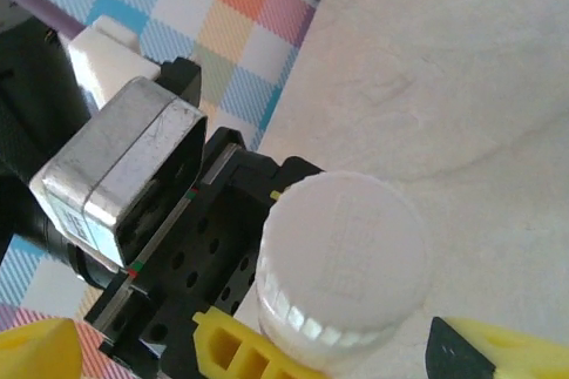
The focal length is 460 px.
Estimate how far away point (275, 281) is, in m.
0.107
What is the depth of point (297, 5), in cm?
88.3
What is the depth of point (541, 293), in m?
0.305
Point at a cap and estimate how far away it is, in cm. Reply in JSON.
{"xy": [345, 257], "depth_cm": 10.9}
